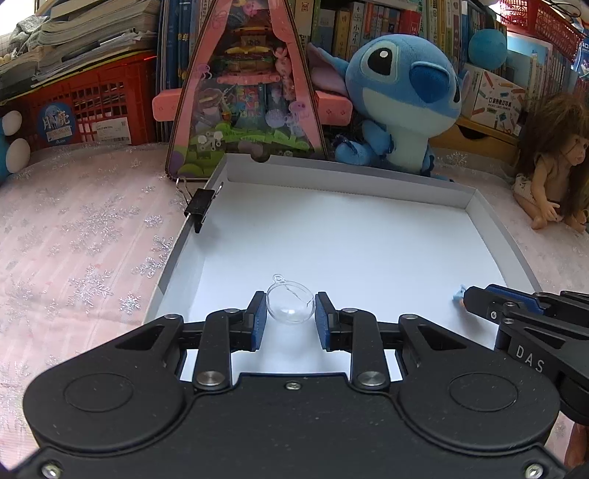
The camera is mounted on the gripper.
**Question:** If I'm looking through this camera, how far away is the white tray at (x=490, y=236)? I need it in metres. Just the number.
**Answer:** 0.248

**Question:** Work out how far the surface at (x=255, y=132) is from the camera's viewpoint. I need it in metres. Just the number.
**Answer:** 0.273

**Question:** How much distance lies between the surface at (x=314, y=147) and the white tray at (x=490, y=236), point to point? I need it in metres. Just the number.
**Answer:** 0.220

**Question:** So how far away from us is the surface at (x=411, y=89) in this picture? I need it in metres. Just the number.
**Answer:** 0.231

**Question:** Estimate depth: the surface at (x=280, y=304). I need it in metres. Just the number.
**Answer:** 0.177

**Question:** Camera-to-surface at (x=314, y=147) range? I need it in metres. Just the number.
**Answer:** 0.282

